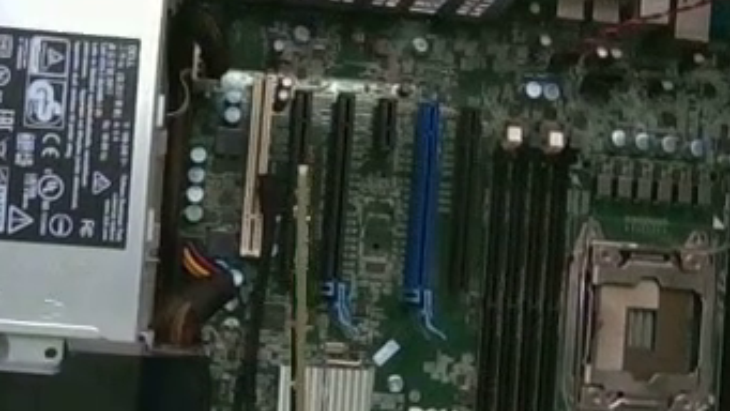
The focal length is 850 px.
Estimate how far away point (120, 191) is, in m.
0.256
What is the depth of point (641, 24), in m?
0.400
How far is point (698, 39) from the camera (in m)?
0.392
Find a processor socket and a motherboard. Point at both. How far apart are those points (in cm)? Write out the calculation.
Processor socket: at (643, 300), depth ≈ 41.5 cm
Motherboard: at (523, 362), depth ≈ 40.9 cm
Difference in the image plane ≈ 6.8 cm
Depth difference = 41.5 − 40.9 = 0.6 cm
Straight-line distance = √(difference in the image plane² + depth difference²) = √(6.8² + 0.6²) = 6.8 cm
